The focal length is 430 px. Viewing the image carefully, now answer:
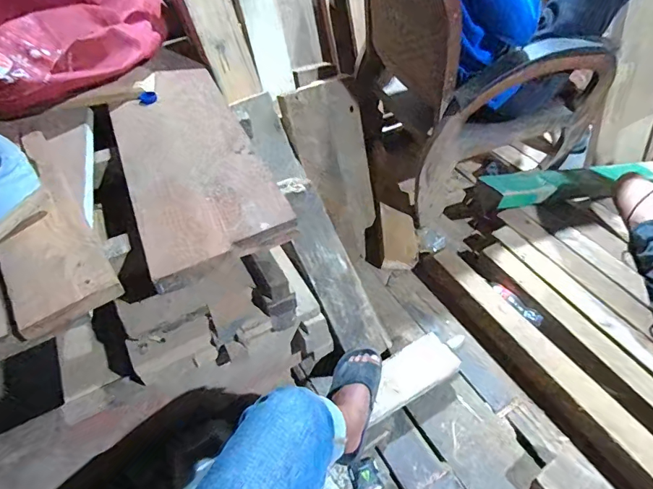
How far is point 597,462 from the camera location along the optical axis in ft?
3.235

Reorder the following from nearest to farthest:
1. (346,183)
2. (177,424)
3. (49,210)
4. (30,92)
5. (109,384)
(49,210) < (109,384) < (30,92) < (177,424) < (346,183)

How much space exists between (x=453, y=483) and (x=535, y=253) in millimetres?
673

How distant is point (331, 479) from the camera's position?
1.013m

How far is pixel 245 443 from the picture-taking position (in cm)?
50.6

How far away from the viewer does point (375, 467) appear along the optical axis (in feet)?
3.374

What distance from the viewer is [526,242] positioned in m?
1.285

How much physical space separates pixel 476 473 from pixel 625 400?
40.7 centimetres

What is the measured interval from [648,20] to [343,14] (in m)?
0.965

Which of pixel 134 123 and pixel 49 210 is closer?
pixel 49 210

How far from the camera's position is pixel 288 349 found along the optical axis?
85.3 cm

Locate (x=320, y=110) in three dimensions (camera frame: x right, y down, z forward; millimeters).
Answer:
(-15, -359, 1159)

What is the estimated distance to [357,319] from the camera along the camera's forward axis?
1113 millimetres

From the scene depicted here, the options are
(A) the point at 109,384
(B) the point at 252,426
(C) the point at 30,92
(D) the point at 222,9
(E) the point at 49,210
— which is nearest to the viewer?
(B) the point at 252,426

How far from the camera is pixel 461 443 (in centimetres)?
105.3

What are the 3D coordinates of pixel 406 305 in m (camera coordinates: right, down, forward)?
(0.244, 0.189, 1.316)

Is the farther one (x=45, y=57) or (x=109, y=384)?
(x=45, y=57)

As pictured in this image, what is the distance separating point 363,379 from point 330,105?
0.709m

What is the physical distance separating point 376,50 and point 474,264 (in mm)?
737

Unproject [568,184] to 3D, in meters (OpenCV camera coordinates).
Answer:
(0.744, -0.184, 1.327)

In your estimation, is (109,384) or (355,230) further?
(355,230)

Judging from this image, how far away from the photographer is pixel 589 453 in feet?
3.316

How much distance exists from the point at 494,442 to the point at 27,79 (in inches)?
49.37
